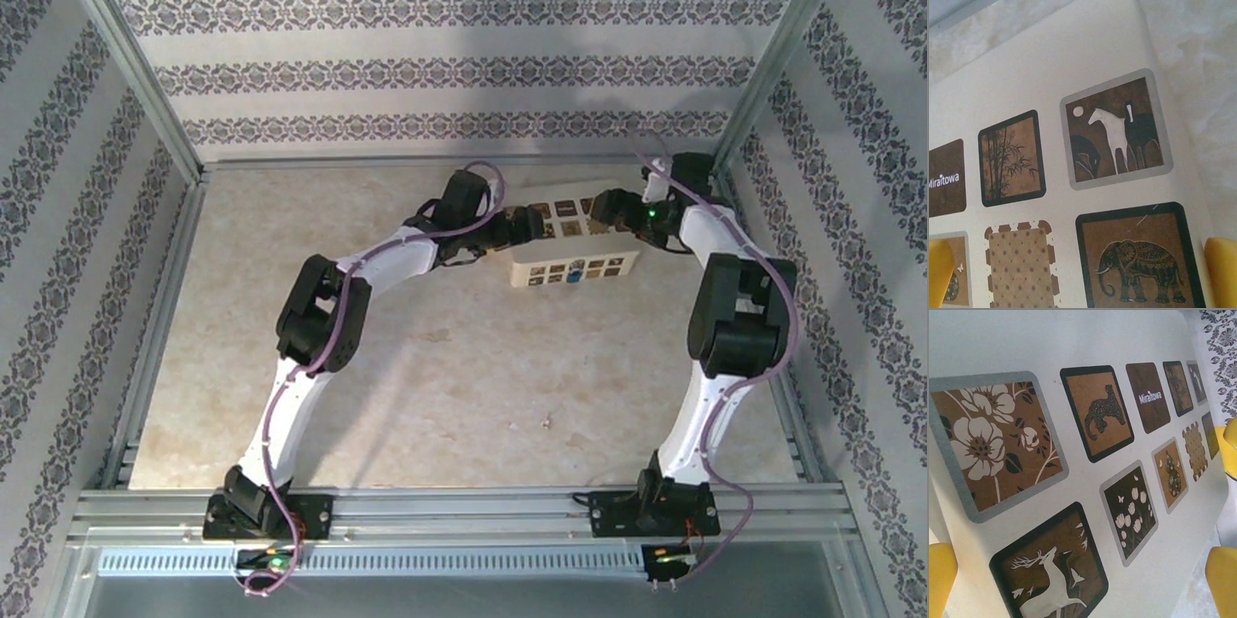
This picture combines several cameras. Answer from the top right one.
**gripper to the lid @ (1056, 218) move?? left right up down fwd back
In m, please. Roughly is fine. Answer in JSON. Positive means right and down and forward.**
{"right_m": -0.01, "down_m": -0.01, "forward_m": 0.01}

